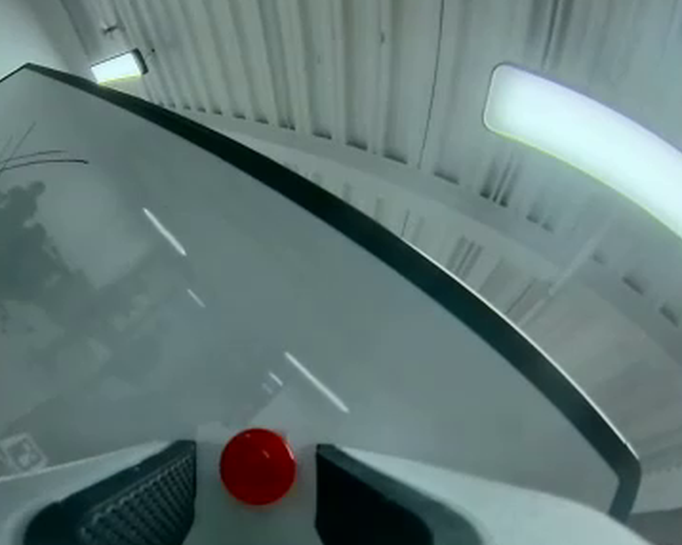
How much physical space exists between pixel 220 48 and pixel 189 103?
782 millimetres

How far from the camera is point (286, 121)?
5.705 feet

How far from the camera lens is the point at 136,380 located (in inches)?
3.92

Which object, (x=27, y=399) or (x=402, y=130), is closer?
(x=27, y=399)

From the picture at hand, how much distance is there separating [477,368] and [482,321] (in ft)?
0.084

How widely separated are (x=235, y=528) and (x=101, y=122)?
358 mm

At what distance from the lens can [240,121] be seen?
1.915 metres

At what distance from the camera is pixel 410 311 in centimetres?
14.0

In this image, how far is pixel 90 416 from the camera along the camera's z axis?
0.087 metres

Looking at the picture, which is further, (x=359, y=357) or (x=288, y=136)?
(x=288, y=136)

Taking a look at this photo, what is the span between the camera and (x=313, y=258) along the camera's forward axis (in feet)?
0.464

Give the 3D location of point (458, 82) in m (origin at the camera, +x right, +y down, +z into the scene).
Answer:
(0.500, -0.749, 1.091)

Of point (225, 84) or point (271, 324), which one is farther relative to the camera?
point (225, 84)

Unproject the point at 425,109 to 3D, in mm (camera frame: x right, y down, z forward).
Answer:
(401, -716, 1253)

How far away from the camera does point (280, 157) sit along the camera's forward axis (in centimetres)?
174.5

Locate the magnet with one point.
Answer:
(260, 467)

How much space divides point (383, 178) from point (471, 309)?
139.0cm

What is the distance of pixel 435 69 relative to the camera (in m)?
1.103
